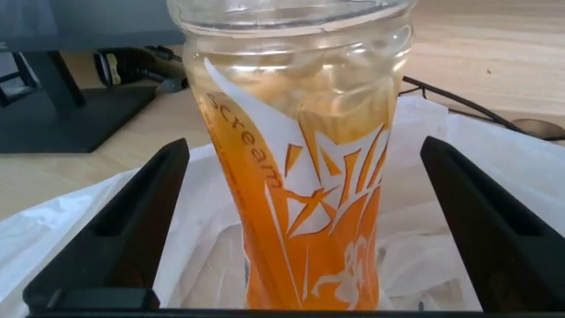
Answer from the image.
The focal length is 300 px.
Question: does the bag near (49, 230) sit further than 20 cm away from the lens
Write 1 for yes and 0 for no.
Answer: 0

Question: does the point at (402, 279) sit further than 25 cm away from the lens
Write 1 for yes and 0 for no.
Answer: 0

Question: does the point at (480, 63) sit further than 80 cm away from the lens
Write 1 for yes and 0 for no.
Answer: 0

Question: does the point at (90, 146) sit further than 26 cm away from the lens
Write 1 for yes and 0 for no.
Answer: 1

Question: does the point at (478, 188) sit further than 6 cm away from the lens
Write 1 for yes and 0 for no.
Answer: 1

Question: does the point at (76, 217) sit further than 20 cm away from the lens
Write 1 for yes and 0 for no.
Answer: 0

